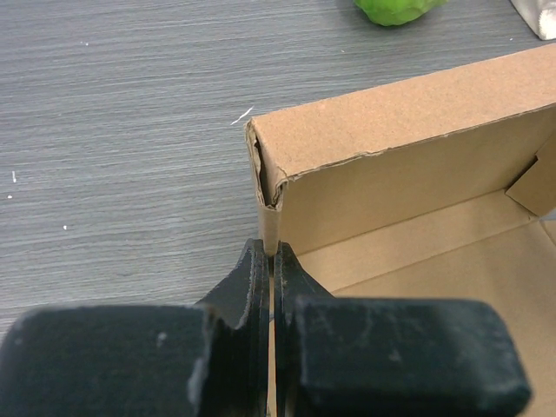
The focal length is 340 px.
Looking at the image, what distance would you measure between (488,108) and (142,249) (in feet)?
0.712

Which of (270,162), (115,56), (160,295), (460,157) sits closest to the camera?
(270,162)

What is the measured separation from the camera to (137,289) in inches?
8.95

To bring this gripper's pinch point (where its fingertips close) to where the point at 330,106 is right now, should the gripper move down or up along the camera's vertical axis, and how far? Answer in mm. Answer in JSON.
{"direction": "up", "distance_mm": 58}

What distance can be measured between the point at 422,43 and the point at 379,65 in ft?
0.164

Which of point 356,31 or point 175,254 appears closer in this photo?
point 175,254

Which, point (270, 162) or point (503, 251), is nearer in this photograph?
point (270, 162)

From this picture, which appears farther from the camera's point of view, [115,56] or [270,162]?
[115,56]

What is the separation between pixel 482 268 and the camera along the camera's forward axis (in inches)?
8.78

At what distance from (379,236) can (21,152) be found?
0.942ft

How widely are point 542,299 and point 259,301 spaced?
0.217 metres

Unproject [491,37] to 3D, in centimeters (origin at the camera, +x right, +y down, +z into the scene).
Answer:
(19.5, -15.8, 30.9)

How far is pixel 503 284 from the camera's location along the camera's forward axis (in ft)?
0.718

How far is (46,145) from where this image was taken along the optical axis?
27.5cm

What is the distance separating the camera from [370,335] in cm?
3.3

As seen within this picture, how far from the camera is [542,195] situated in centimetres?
22.1

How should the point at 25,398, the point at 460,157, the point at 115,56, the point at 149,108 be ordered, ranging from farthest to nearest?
the point at 115,56 → the point at 149,108 → the point at 460,157 → the point at 25,398

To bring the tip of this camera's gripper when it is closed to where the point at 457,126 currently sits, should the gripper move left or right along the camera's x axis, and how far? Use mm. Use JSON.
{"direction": "right", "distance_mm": 70}

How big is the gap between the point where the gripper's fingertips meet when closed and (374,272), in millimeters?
101

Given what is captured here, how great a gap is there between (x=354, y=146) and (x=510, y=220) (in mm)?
179

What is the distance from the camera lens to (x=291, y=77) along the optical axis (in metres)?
0.297

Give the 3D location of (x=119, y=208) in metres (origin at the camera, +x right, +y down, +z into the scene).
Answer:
(-0.118, -0.002, 0.252)

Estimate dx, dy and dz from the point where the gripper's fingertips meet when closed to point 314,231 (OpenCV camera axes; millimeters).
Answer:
(24, -6, 51)

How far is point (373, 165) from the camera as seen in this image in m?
0.159

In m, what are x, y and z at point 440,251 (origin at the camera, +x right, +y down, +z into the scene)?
(0.109, 0.028, 0.227)

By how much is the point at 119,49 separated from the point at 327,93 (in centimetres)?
19.9

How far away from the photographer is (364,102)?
13.0 cm
